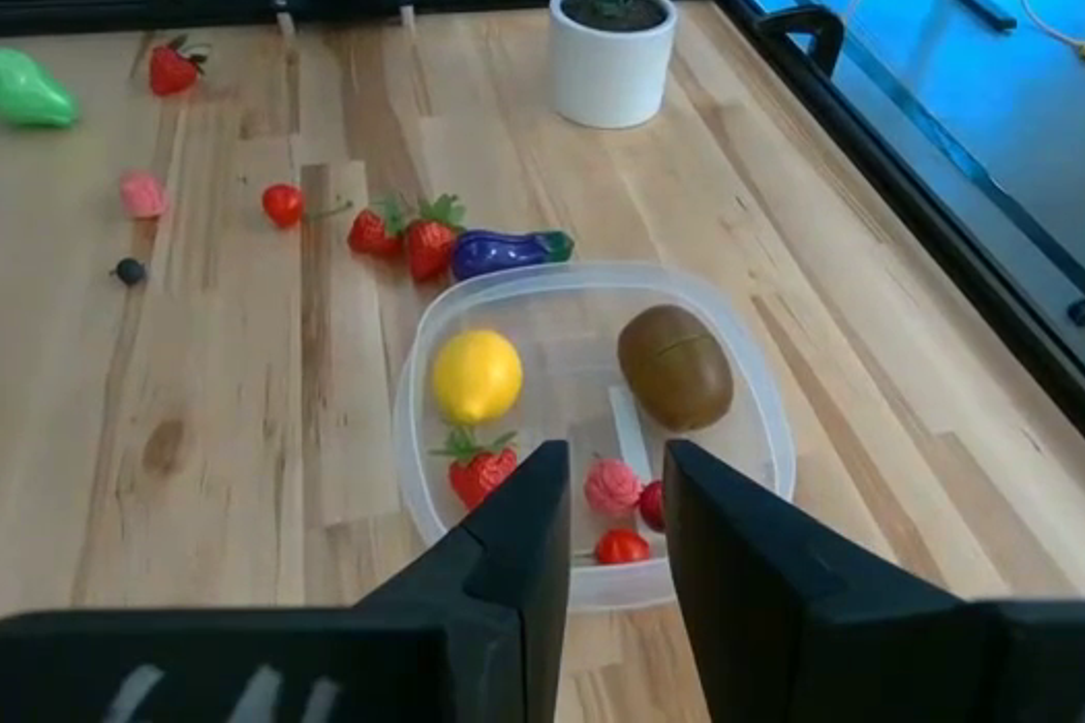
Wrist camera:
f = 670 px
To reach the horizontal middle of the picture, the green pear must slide right.
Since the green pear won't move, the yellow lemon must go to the left in the image to meet it.
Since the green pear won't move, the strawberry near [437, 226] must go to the left in the image to meet it.
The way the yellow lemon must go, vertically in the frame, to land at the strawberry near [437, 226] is up.
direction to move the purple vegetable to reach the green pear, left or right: left
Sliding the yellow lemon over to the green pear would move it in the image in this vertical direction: up.
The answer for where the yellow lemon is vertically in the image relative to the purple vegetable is down.
